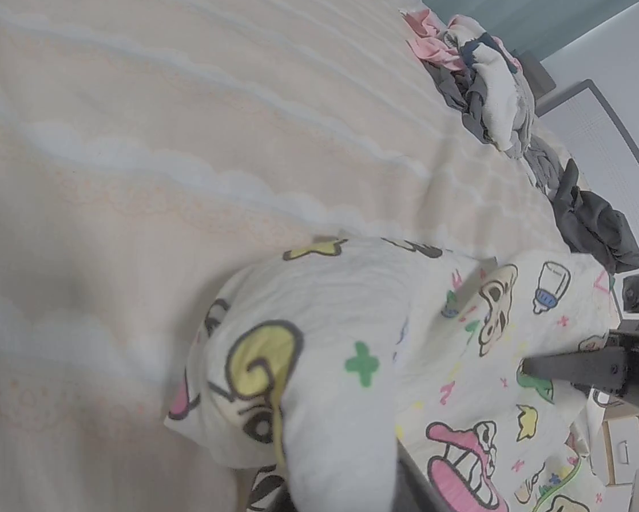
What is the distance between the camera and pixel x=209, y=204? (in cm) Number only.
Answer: 12.1
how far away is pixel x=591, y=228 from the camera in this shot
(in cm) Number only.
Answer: 53.7
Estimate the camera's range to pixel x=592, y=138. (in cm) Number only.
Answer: 116.1
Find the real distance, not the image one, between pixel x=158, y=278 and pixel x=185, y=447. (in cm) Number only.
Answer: 5.5
